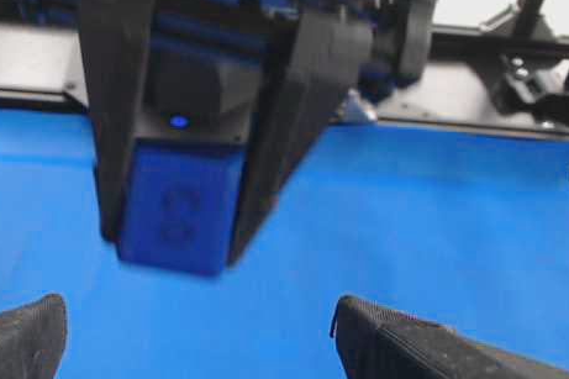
Determine whether the blue block seen at (182,196) is narrower than 5.7 centimeters. Write 1 for yes and 0 for no. 1
